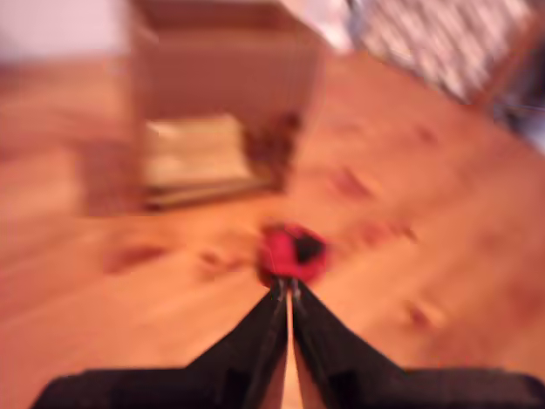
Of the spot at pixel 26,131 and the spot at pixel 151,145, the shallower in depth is the spot at pixel 151,145.
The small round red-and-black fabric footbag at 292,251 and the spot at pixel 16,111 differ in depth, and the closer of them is the small round red-and-black fabric footbag at 292,251.
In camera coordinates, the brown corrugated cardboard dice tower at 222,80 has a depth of 323 millimeters.
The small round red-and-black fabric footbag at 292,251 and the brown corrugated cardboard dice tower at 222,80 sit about 155 millimeters from each other.
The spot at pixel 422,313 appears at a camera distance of 354 millimeters.
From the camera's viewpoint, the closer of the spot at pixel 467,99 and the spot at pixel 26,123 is the spot at pixel 26,123.
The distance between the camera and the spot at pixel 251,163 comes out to 405 millimeters.
